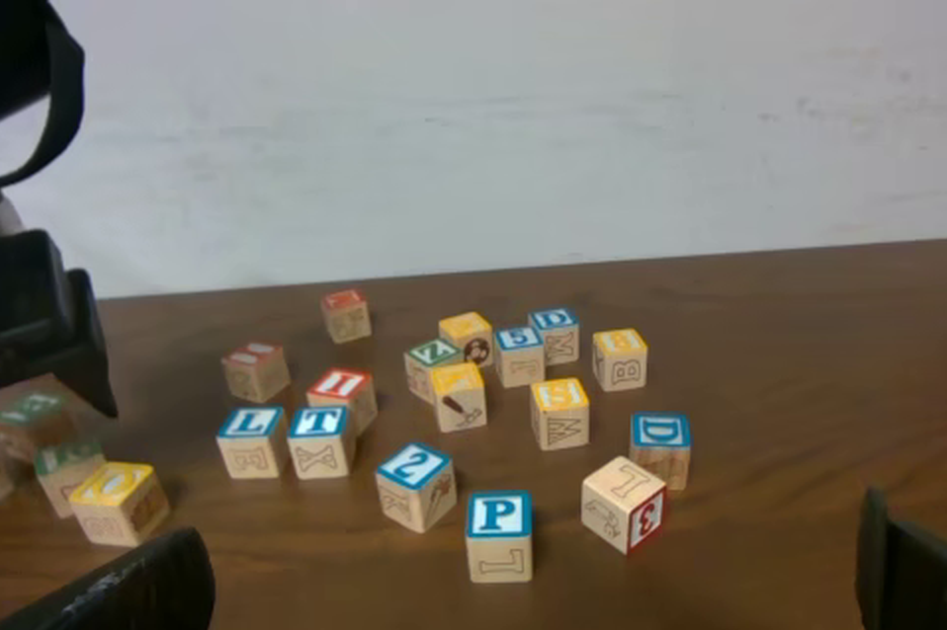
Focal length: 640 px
> If this photo were rotated 180 degrees, would the yellow-faced cube at (121, 506) end up to the right or left of the picture cube at (499, 514)?
right
> To push the picture cube at (499, 514) away from the yellow-faced cube at (121, 506), should I put my hand on the left or right side of the picture cube at (499, 514), as seen from the camera?
left
